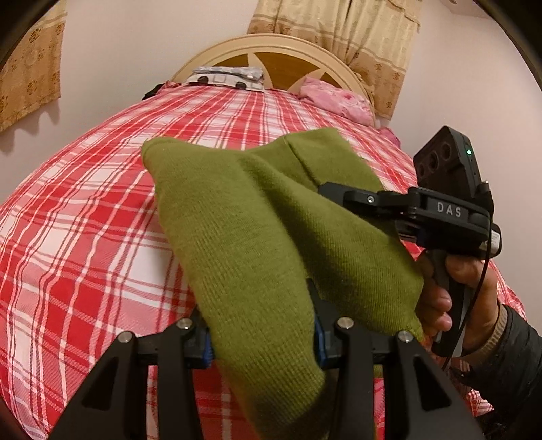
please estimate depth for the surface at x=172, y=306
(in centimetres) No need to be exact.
17
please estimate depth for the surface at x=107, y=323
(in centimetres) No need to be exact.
13
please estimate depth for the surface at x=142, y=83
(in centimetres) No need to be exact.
130
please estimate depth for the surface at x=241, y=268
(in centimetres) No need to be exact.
9
